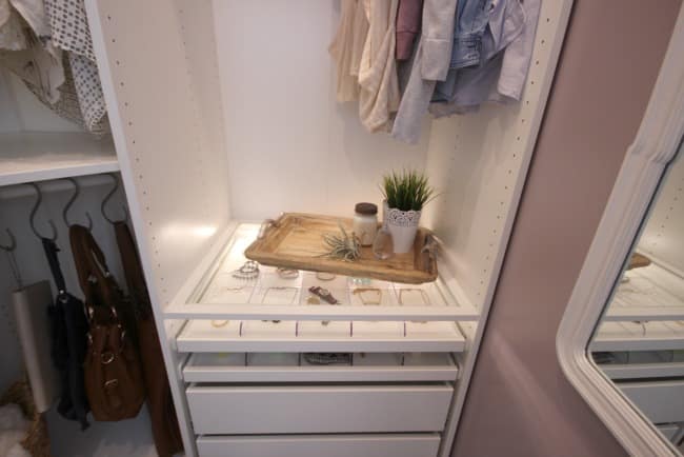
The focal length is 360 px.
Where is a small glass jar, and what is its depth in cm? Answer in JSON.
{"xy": [365, 222], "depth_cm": 104.2}
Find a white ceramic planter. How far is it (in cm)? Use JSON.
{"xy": [402, 227], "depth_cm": 99.9}
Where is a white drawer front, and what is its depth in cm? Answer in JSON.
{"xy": [318, 408], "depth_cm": 92.0}
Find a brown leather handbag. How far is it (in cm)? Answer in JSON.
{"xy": [107, 337], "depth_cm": 89.3}
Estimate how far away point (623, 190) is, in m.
0.528
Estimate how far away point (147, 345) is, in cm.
95.0
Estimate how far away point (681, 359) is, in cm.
49.5
